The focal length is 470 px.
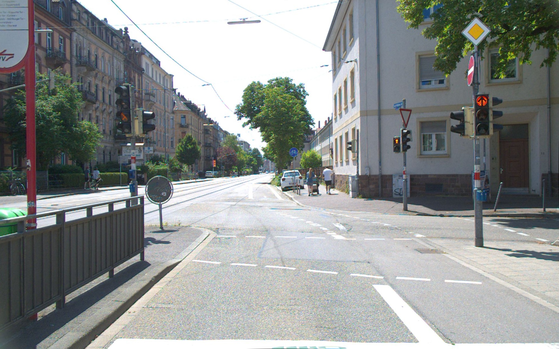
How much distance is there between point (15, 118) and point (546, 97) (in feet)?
117

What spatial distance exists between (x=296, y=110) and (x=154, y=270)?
47.5 m

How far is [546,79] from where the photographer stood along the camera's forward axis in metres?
20.1

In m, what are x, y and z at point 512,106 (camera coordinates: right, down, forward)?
(10.06, -2.75, 20.70)

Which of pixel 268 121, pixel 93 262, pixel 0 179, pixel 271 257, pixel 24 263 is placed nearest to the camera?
pixel 24 263

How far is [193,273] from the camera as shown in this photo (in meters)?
7.06

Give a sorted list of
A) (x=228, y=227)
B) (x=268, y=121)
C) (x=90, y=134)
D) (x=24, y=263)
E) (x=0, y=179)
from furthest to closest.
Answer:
1. (x=268, y=121)
2. (x=90, y=134)
3. (x=0, y=179)
4. (x=228, y=227)
5. (x=24, y=263)

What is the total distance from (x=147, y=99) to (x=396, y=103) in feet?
211

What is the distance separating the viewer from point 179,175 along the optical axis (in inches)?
2966

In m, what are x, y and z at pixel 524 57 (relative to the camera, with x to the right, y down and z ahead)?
(8.83, -4.01, 17.27)

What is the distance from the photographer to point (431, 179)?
873 inches

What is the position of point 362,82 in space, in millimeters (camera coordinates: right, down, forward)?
(3868, -4204, 23256)

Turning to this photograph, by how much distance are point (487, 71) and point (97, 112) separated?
4779cm

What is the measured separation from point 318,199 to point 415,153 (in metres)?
5.51

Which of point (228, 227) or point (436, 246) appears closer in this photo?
point (436, 246)

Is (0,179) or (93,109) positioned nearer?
(0,179)

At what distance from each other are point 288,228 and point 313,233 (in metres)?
1.14

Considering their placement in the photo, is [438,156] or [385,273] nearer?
[385,273]

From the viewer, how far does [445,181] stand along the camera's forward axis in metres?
21.9

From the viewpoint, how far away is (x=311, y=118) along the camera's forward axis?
206 feet

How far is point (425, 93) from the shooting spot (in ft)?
73.0

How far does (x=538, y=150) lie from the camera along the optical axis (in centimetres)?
2037

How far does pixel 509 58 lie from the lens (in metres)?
17.7
